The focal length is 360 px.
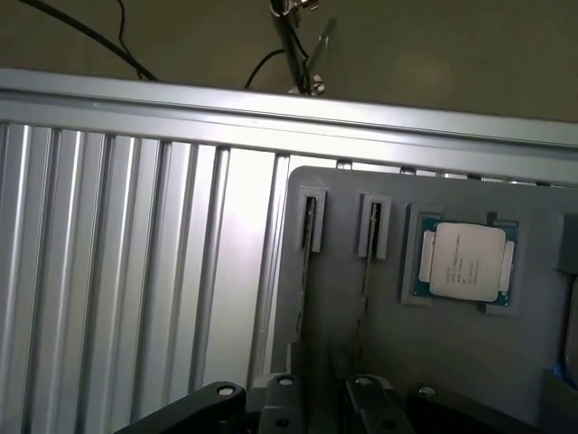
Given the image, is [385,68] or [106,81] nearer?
[106,81]

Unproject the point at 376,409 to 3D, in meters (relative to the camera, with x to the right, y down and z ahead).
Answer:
(0.021, 0.045, 0.084)

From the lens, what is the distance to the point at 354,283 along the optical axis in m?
0.216

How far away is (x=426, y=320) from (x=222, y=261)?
13.3cm

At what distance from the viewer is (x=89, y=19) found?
3.747ft

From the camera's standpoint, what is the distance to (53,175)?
0.816 feet

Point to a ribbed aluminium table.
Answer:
(136, 272)

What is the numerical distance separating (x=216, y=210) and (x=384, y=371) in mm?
147

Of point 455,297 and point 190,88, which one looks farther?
point 190,88

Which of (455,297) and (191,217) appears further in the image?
(191,217)

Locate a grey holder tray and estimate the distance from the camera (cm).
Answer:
[452, 363], 21.2 cm

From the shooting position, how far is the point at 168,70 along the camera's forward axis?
3.634 feet

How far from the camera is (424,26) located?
1048 mm

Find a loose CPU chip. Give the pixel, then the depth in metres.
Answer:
(469,262), 0.197 metres

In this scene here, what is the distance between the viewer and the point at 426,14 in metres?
1.047

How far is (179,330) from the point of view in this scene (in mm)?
239

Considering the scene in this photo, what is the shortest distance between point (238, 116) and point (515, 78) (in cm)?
110.7

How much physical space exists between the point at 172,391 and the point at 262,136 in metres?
0.182

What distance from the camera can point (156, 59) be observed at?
1113 millimetres

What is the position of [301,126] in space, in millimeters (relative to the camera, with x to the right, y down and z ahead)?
(8, -61, 229)
